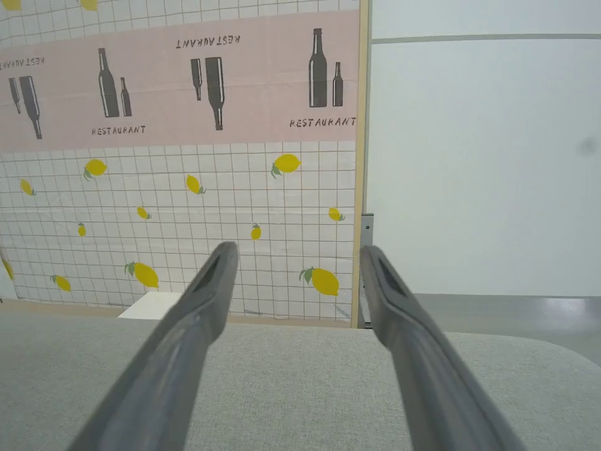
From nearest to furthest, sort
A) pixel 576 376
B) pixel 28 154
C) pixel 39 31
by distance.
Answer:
pixel 576 376 < pixel 39 31 < pixel 28 154

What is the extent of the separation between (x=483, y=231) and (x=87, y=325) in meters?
1.08

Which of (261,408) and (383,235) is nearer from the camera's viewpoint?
(261,408)

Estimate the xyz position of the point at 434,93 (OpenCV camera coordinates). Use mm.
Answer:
(397, -392, 916)

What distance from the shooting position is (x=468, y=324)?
1101 mm

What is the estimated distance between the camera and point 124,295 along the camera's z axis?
40.60 inches

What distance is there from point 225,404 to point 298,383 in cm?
8.0

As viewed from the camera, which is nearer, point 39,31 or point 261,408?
point 261,408

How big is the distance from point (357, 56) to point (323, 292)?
0.65m

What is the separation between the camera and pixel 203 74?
80.0 centimetres

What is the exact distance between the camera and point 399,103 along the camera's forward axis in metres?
0.93

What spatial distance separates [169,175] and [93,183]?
0.26 m

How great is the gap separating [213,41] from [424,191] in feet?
2.47

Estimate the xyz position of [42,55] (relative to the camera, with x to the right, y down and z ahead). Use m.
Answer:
(-0.739, -0.490, 0.819)

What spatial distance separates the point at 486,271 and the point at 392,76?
70.0 cm

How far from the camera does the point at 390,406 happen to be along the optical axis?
307 mm

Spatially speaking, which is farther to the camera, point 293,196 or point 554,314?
point 554,314

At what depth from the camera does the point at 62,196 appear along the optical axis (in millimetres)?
948

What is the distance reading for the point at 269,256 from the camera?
0.92 meters

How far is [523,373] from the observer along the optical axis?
365 mm

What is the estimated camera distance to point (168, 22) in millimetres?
770

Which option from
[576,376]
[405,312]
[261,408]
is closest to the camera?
[405,312]

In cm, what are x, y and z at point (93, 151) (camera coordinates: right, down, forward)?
(-62.6, -22.5, 89.3)
